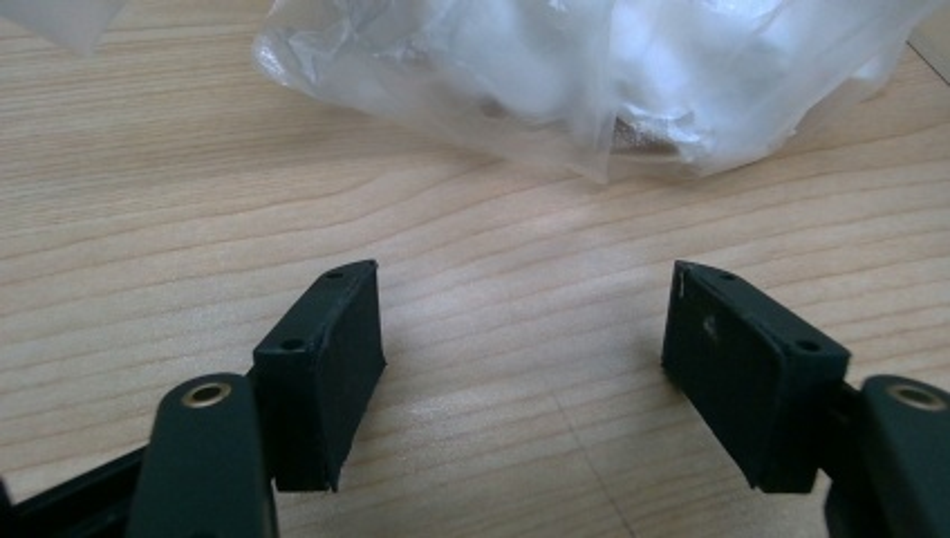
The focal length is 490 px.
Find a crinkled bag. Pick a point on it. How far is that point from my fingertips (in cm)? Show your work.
Where the fingertips would meet: pixel (516, 301), depth ≈ 11.4 cm
Crinkled bag: pixel (601, 86), depth ≈ 10.9 cm
Forward = object depth − fingertip depth = 10.9 − 11.4 = -0.5 cm
Right of the fingertips ≈ 1.9 cm
Down from the fingertips ≈ -4.9 cm
Total distance = √(forward² + right² + down²) = √((-0.5)² + 1.9² + (-4.9)²) = 5.3 cm
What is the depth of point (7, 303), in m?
0.11
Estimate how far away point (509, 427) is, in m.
0.10
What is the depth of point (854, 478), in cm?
6.2
